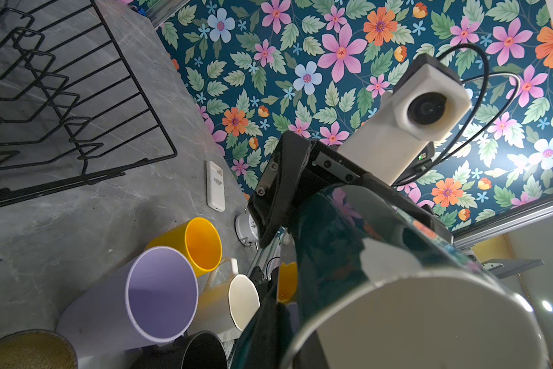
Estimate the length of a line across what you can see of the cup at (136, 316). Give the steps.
True span ~ 7.7 cm
Opposite edges: (108, 276), (155, 343)
Span in the image = sqrt((155 - 108)**2 + (343 - 276)**2) = 82 px
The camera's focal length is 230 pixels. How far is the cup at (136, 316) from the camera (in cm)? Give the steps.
Depth = focal length * true span / span in the image = 230 * 7.7 / 82 = 21.6 cm
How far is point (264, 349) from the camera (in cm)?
6.6
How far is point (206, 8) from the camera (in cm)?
71.0
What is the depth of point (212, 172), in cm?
62.0
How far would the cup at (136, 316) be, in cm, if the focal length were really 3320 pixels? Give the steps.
Depth = focal length * true span / span in the image = 3320 * 7.7 / 82 = 311.8 cm
